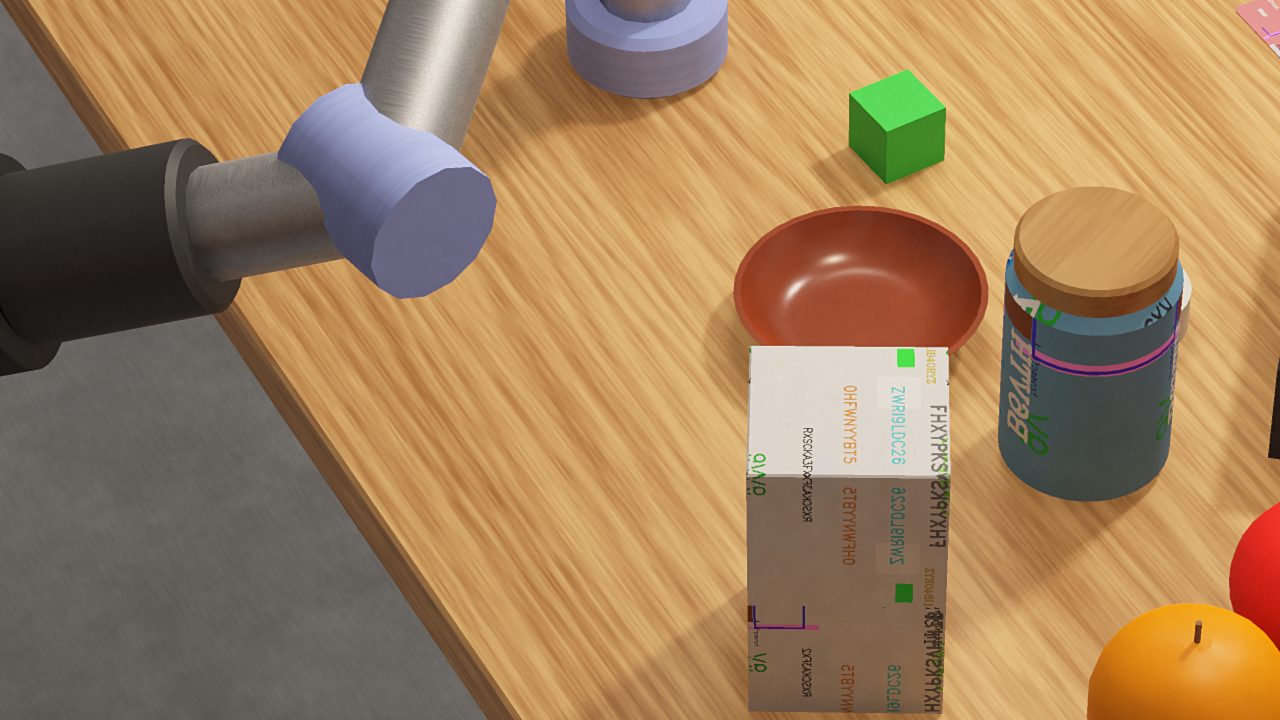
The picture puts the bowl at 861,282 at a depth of 6.1 ft.
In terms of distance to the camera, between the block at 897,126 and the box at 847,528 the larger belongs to the block.
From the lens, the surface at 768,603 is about 5.4 ft away.
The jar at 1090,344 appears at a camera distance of 5.6 ft.
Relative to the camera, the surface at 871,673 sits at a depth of 5.5 ft.
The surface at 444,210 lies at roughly 5.1 ft from the camera.
